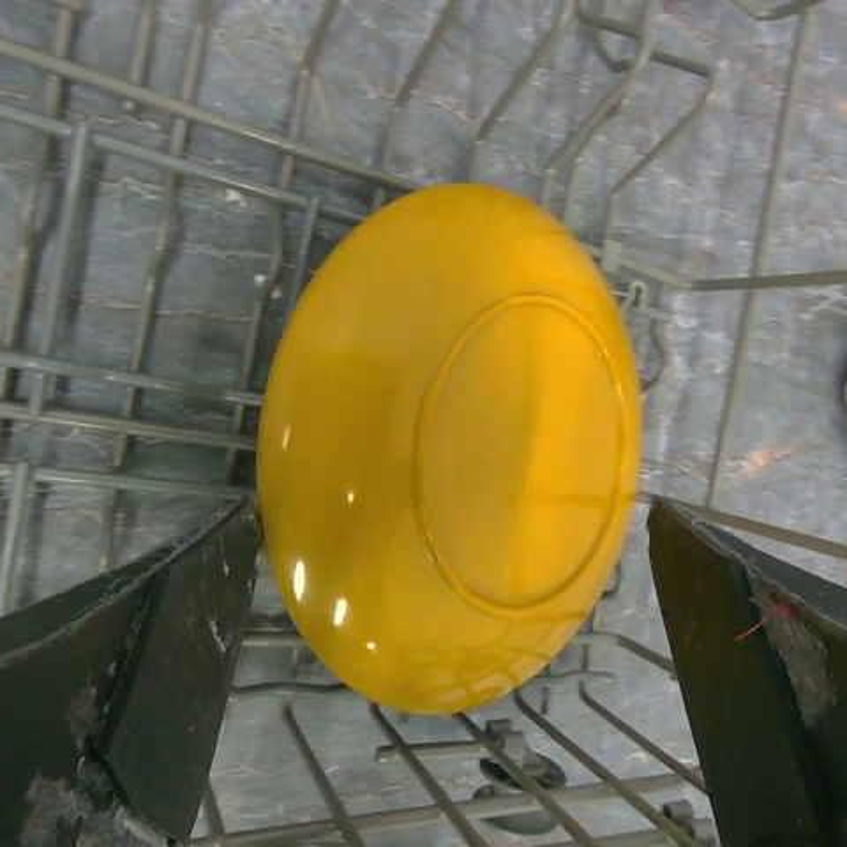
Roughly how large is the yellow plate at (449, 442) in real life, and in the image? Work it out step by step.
True span ≈ 13.1 cm
Opposite edges: (449, 186), (449, 712)
Span in pixels = 712 - 186 = 526 px
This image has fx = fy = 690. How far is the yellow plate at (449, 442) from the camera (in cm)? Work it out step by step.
Depth = focal length * true span / span in pixels = 690 * 13.1 / 526 = 17.2 cm
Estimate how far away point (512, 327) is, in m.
0.16
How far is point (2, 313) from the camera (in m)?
0.17
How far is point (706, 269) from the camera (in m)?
0.29
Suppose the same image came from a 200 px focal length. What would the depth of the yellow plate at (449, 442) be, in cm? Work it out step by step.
Depth = focal length * true span / span in pixels = 200 * 13.1 / 526 = 5.0 cm
